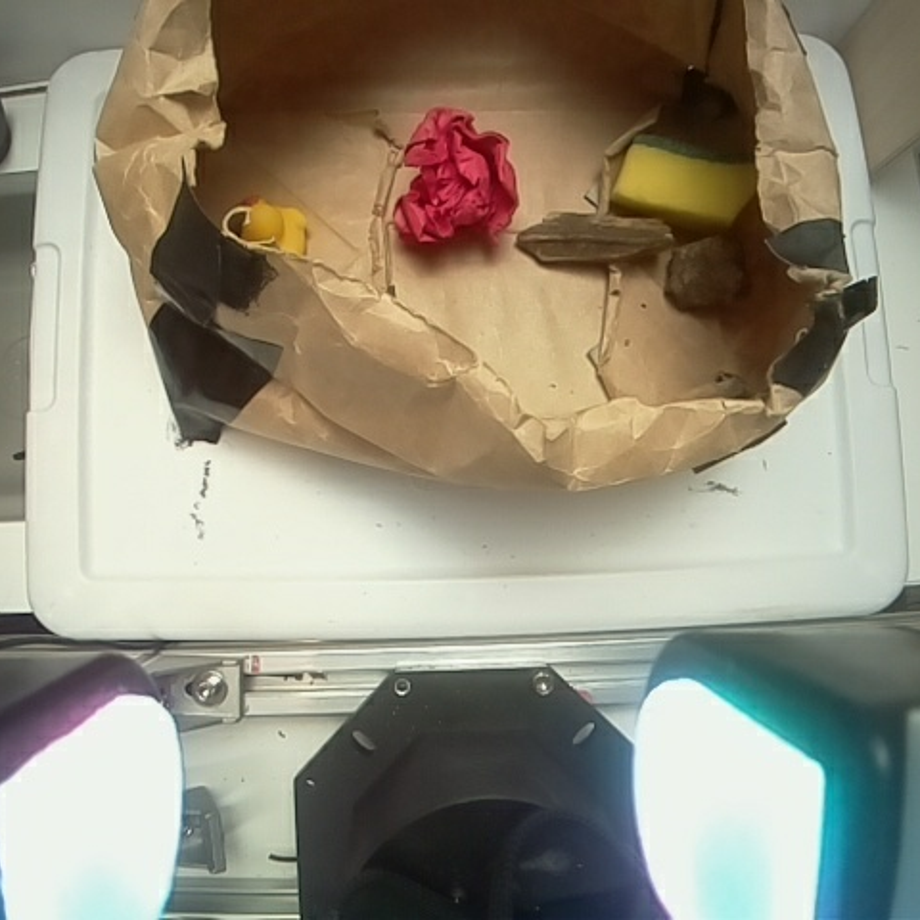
* **distance between the red wad at (x=453, y=177) and the sponge at (x=683, y=186):** 100 millimetres
* **width of the red wad in scene:** 44 millimetres
